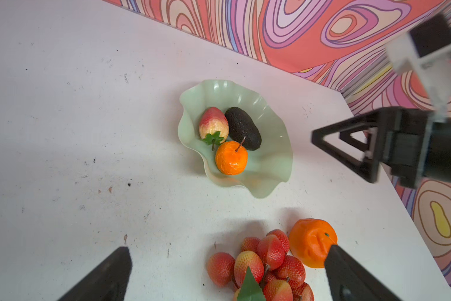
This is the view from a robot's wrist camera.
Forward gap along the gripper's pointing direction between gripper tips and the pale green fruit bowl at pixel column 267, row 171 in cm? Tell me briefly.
Still 25.6 centimetres.
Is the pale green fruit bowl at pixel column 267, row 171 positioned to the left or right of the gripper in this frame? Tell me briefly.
Easy: right.
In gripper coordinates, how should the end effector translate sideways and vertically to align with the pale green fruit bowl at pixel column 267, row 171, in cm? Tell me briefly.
It's 8.6 centimetres to the right and 12.0 centimetres down.
